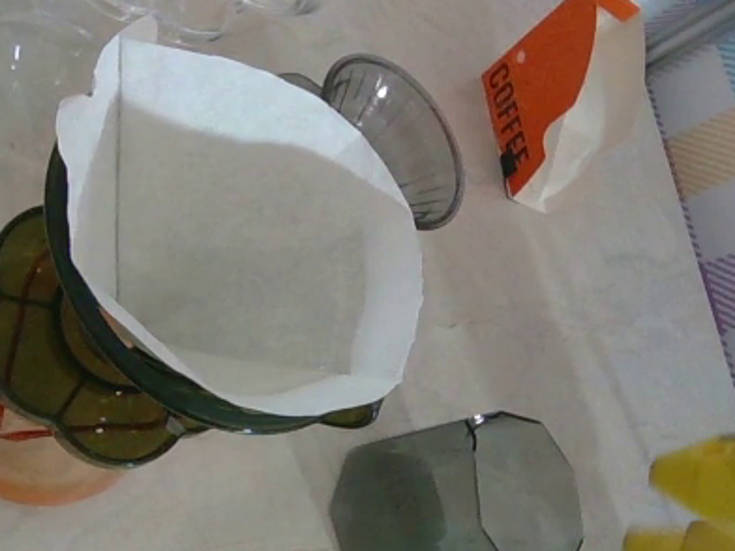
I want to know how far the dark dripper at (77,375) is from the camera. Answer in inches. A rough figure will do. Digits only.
9

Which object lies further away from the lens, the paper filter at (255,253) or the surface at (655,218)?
surface at (655,218)

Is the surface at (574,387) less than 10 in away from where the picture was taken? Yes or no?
no

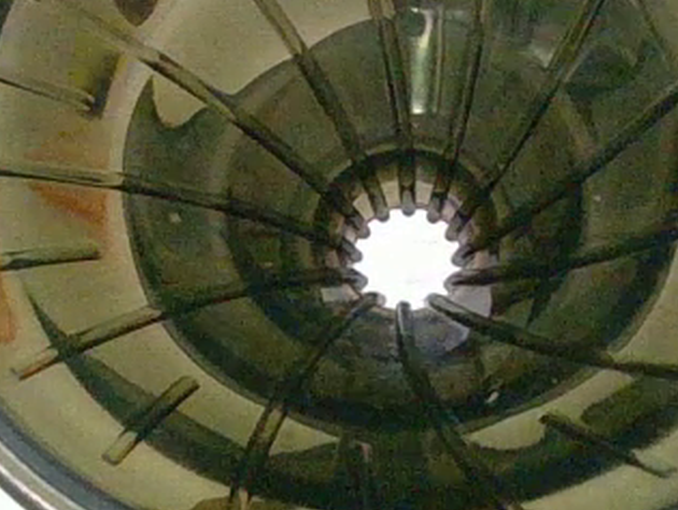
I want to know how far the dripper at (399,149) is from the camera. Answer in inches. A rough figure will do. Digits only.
6

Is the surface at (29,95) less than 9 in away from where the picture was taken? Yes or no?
yes

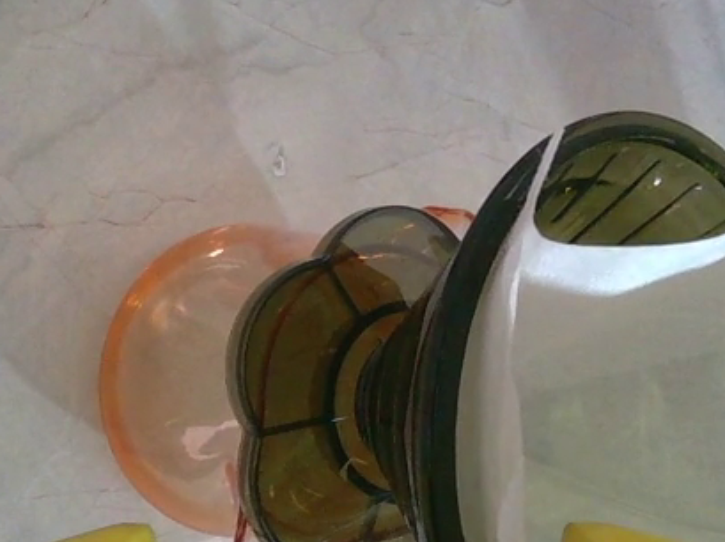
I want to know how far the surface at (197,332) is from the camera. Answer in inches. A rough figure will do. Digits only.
9

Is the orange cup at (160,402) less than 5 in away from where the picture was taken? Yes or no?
no

